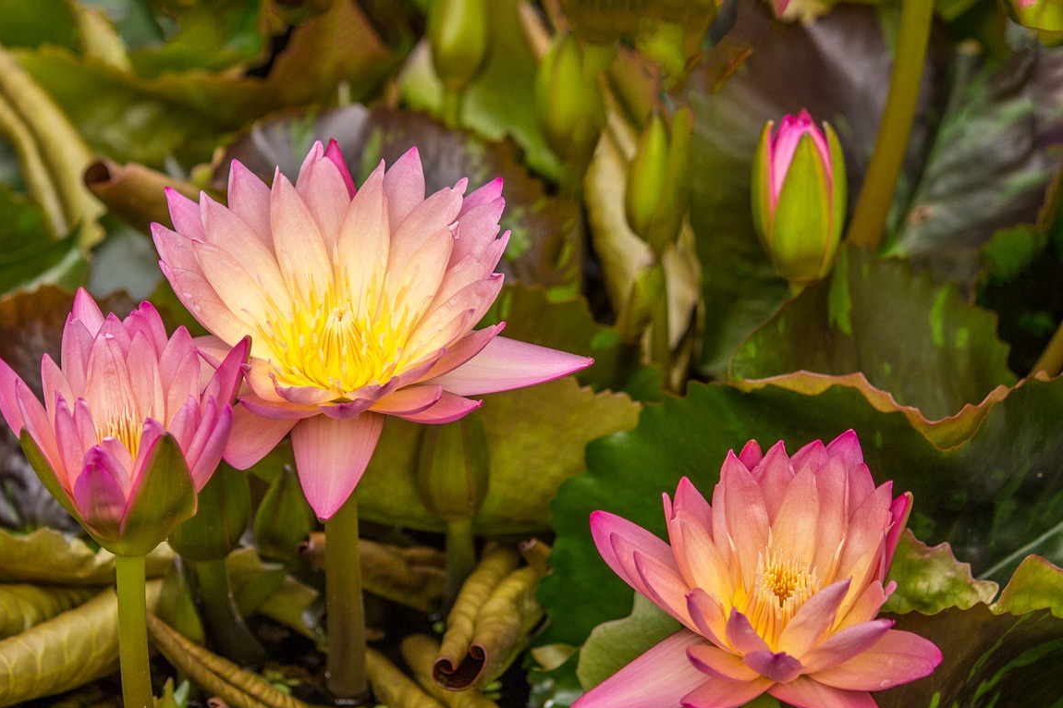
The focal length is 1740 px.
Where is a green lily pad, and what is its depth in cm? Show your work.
Location: (885, 337)
Edges: (759, 328), (1005, 352)
Apparent size = sqrt((1005 - 759)^2 + (352 - 328)^2) = 247 px
True size: about 9.8 cm
Depth = focal length * true size / apparent size = 1740 * 9.8 / 247 = 69.0 cm
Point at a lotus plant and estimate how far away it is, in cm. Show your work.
Location: (346, 325)
Edges: (332, 141), (360, 690)
Apparent size = sqrt((360 - 332)^2 + (690 - 141)^2) = 550 px
True size: about 17.6 cm
Depth = focal length * true size / apparent size = 1740 * 17.6 / 550 = 55.7 cm
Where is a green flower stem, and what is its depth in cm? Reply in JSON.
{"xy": [138, 662], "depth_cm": 55.1}
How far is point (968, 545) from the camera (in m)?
0.645
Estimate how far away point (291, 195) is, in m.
0.561
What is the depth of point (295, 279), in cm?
56.6
